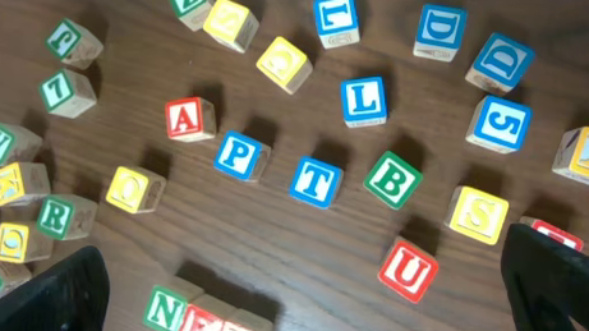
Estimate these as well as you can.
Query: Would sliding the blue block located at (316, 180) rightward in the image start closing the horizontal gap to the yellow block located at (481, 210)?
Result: yes
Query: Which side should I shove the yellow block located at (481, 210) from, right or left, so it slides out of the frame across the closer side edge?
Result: left
